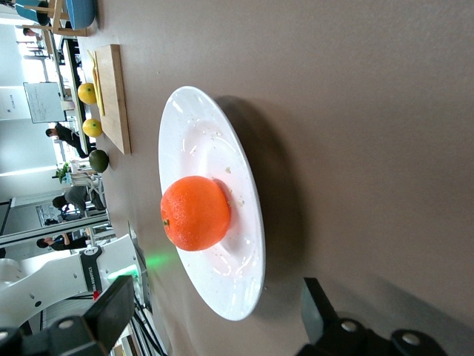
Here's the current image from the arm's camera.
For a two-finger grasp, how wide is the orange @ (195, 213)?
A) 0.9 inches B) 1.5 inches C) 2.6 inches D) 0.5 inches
C)
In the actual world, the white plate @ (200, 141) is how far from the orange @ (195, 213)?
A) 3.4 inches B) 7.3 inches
A)
